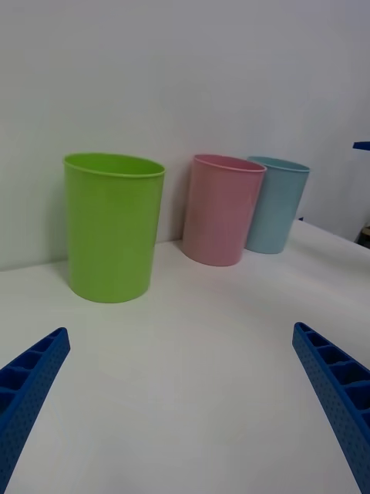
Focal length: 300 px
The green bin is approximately 142 mm in width.
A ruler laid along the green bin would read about 261 mm.
